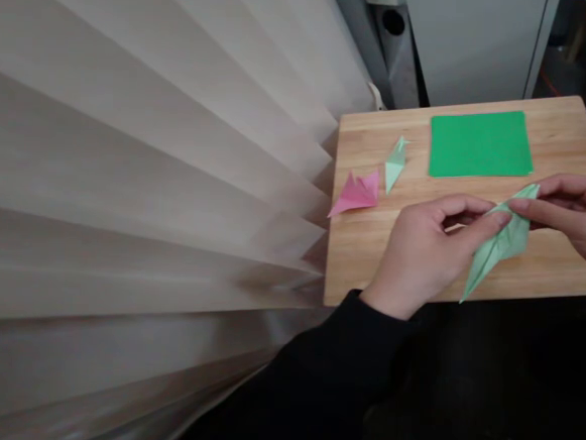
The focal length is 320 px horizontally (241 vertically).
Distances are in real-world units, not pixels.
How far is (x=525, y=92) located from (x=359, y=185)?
57.0cm

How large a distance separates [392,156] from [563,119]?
28.0 centimetres

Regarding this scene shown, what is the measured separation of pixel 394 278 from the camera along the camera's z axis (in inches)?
8.20

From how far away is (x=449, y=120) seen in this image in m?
0.455

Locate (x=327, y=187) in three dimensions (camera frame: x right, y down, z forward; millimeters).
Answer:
(50, -69, 537)

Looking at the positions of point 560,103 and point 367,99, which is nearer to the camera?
point 560,103

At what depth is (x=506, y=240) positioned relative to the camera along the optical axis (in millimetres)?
210

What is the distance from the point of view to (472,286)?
0.223 meters

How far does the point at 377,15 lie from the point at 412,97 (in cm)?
23.1

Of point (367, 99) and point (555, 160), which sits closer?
point (555, 160)

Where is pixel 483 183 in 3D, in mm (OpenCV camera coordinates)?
(248, -69, 389)

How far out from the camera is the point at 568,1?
2.363 feet

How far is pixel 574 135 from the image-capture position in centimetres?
35.3

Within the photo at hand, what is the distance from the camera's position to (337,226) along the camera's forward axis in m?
0.463

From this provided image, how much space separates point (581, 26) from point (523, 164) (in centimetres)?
93.5

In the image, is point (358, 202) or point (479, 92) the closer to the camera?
point (358, 202)

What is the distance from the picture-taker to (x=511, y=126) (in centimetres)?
39.8

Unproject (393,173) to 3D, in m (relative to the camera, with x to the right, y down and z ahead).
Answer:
(0.136, -0.092, 0.463)

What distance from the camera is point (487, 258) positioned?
217 millimetres

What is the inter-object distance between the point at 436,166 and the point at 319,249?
24.0 cm

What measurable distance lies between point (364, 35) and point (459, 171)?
539mm
